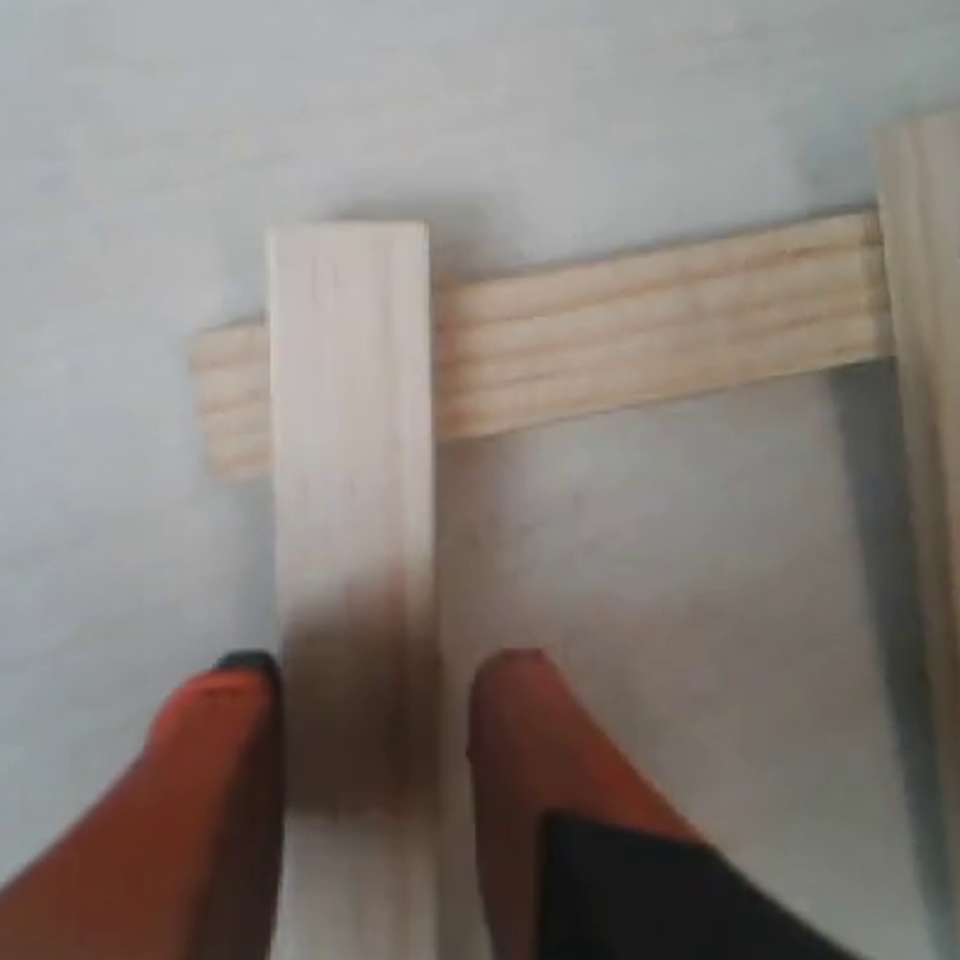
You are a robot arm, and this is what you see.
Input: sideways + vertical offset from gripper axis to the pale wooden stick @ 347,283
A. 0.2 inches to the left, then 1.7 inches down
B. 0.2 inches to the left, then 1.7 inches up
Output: B. 0.2 inches to the left, then 1.7 inches up
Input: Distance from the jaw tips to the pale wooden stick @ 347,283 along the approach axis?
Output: 0.6 inches
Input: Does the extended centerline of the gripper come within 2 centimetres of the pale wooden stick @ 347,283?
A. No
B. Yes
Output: A. No
